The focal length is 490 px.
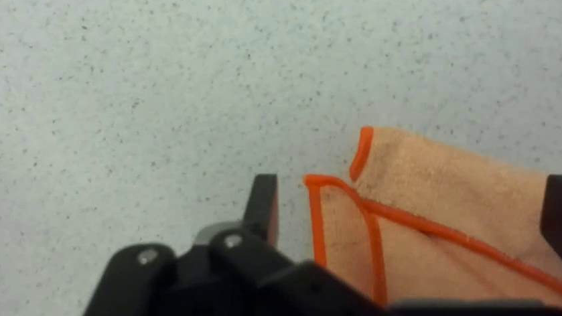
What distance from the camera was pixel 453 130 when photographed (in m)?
0.223

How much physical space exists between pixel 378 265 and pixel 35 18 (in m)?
0.227

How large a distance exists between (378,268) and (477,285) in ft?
0.151

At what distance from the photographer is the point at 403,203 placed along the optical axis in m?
0.230

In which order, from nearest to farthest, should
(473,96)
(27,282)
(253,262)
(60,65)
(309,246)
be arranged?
(253,262) < (473,96) < (309,246) < (60,65) < (27,282)

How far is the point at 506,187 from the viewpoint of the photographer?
0.216 metres

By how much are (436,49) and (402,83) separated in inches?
0.84

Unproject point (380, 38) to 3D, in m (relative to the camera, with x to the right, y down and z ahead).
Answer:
(0.047, -0.056, 0.225)

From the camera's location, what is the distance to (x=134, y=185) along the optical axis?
278mm

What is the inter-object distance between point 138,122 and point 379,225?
0.138 meters

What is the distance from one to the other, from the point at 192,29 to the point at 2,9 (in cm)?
11.6

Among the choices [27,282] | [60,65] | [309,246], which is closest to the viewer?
[309,246]

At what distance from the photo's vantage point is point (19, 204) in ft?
0.994

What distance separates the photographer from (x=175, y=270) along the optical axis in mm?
113

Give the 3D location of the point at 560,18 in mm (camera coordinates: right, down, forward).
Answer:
(120, -60, 202)

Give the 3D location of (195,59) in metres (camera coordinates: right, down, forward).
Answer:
(-0.044, -0.051, 0.254)

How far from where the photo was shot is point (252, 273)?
10.4 cm

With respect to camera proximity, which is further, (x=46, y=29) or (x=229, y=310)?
(x=46, y=29)

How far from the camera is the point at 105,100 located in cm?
27.3

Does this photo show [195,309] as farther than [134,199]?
No

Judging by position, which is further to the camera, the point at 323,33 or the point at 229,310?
the point at 323,33

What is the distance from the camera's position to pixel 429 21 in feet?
0.714

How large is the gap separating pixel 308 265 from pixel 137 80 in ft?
0.638
